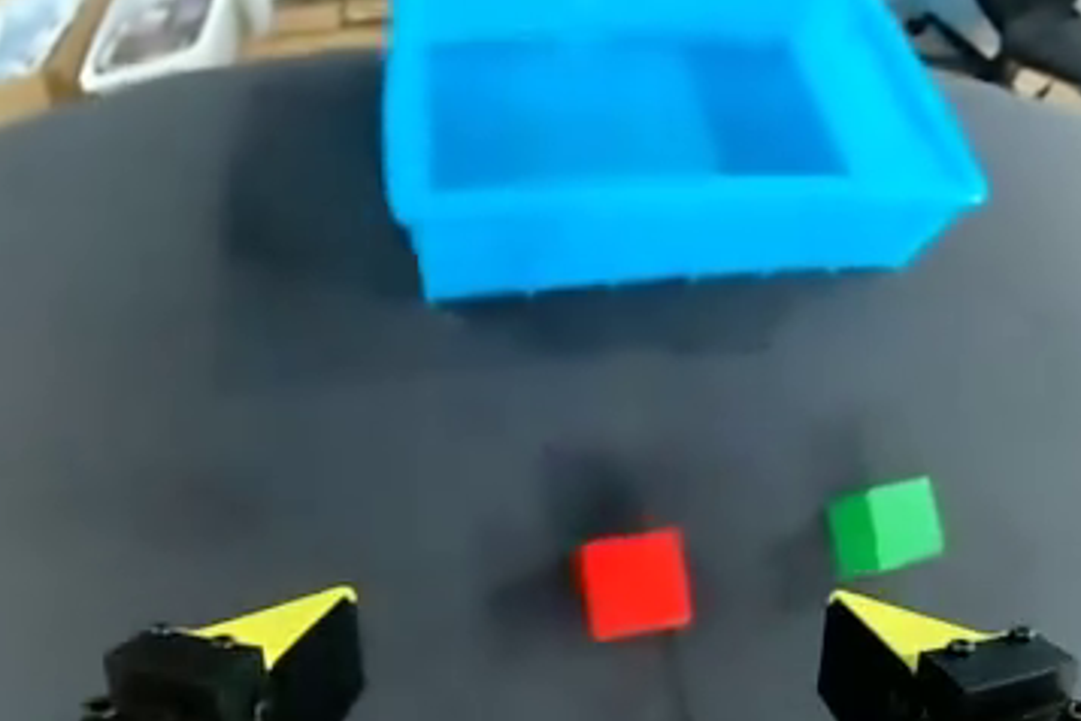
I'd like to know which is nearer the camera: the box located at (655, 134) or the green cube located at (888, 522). green cube
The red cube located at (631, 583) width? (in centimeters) 3.4
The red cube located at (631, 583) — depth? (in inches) 7.4
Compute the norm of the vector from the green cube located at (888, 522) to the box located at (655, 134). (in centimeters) 20.0
